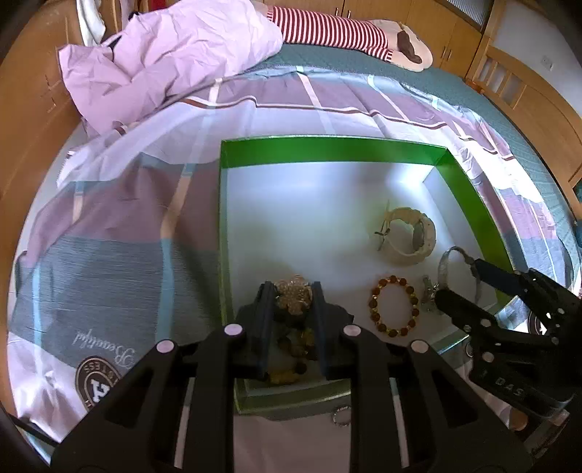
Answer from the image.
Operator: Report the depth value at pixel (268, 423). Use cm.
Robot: About 13.3 centimeters.
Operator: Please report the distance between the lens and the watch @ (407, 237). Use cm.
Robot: About 23.3 centimeters.
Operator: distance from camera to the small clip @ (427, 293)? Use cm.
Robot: About 19.4 centimeters.
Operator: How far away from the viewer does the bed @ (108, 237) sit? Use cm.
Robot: About 19.5 centimeters.
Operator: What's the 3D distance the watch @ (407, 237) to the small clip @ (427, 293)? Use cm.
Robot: About 7.0 centimeters.
